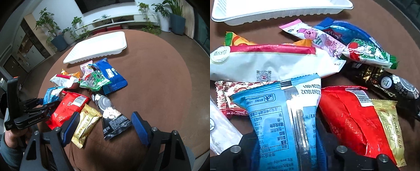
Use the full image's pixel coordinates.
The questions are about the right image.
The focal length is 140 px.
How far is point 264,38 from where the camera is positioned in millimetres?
253

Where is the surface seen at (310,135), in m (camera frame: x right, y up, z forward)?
(-0.003, -0.035, 0.097)

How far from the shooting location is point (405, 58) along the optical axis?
36.8 cm

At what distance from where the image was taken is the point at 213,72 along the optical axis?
0.453ft

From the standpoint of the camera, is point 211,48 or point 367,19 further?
point 367,19

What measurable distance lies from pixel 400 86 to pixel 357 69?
72mm

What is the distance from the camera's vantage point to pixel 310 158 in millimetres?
93

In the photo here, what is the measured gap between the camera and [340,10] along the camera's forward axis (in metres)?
0.322

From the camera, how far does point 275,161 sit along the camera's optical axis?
8.6cm

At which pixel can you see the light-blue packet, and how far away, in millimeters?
[283, 127], 93 millimeters

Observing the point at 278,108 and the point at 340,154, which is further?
the point at 278,108

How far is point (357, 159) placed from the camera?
76 millimetres

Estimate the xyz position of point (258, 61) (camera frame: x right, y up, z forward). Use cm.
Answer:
(-6.2, 2.8, 15.1)

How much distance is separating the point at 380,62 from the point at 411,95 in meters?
0.069

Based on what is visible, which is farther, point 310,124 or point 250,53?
point 250,53

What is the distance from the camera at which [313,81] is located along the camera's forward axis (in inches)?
4.44

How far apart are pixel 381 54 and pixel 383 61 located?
1.3 centimetres

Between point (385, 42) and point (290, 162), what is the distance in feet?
1.354
